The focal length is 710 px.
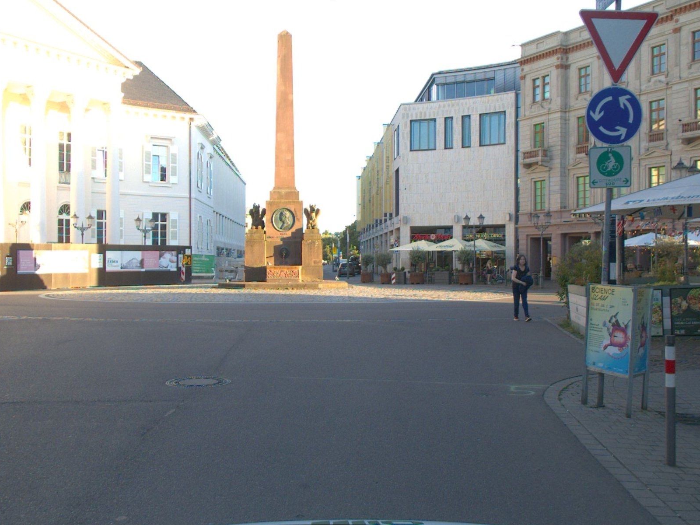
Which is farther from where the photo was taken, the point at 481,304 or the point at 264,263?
the point at 264,263

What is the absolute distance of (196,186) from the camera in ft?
196

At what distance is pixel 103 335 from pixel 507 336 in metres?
8.03

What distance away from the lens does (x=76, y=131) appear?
1885 inches

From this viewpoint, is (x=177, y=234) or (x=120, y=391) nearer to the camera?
(x=120, y=391)

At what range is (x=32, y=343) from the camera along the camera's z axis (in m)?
12.5

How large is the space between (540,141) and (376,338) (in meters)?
42.9

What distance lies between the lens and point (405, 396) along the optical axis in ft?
25.5

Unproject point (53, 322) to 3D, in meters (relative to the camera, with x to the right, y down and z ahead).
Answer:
(-7.03, 1.36, 16.59)

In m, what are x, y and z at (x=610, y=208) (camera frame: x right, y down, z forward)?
(5.60, -1.12, 15.36)

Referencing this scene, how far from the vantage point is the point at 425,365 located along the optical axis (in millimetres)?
10186

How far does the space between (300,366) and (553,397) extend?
11.5 ft

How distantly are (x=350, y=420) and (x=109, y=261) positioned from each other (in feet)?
134

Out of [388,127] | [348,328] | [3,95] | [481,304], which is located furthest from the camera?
[388,127]

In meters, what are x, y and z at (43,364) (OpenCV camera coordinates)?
(-4.34, 1.38, 9.88)

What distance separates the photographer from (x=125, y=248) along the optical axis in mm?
45217

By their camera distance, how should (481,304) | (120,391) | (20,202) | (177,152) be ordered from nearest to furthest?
1. (120,391)
2. (481,304)
3. (20,202)
4. (177,152)

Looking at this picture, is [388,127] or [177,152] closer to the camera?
[177,152]

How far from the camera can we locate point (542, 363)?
10717mm

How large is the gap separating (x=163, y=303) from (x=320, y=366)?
1419 cm

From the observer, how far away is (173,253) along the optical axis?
47.4m

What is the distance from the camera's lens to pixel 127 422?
643cm

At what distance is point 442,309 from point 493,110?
1530 inches
